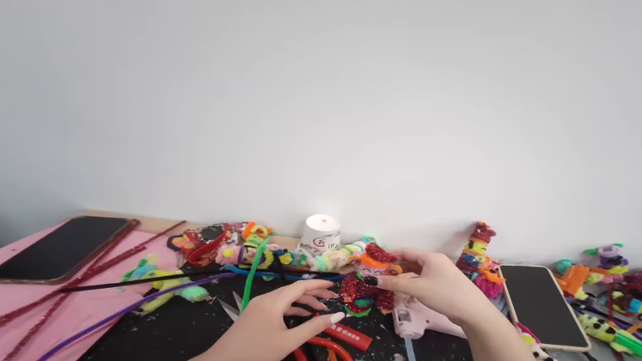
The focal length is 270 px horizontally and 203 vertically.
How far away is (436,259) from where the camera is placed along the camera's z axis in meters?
0.240

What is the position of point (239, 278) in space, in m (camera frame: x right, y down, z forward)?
(-0.107, 0.170, 0.350)

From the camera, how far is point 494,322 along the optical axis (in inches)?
7.06

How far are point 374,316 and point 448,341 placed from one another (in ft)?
0.323

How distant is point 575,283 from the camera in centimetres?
33.2

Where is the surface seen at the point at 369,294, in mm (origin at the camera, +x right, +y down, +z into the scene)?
(52, 168, 273)

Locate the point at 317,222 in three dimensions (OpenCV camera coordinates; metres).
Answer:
(-0.005, 0.083, 0.396)

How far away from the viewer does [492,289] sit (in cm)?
33.2

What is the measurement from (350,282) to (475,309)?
12.6cm

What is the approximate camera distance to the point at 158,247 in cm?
41.0

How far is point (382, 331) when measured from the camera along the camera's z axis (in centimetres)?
27.9

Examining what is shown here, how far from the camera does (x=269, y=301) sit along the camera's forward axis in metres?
0.240

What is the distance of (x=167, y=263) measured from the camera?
379 millimetres

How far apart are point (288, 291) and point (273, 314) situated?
0.030 meters

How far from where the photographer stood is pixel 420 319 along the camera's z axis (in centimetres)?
27.0
